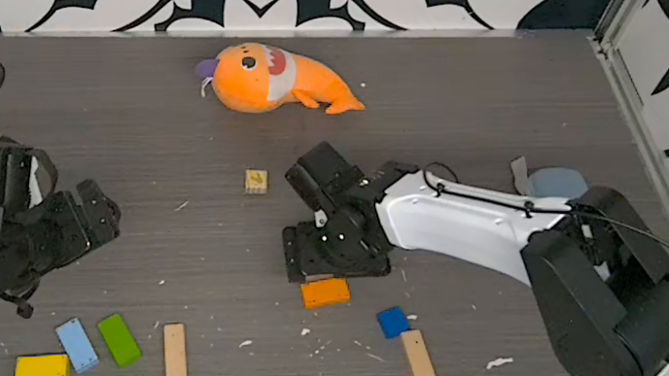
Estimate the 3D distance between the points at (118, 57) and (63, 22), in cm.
10.9
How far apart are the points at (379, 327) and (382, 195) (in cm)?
30.2
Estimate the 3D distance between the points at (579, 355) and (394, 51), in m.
0.794
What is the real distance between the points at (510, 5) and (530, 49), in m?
0.086
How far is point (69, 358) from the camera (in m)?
0.875
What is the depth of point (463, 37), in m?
1.255
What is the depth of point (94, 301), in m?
0.953
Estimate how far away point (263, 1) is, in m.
1.239
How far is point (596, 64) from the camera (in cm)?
123.4
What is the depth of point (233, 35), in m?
1.277
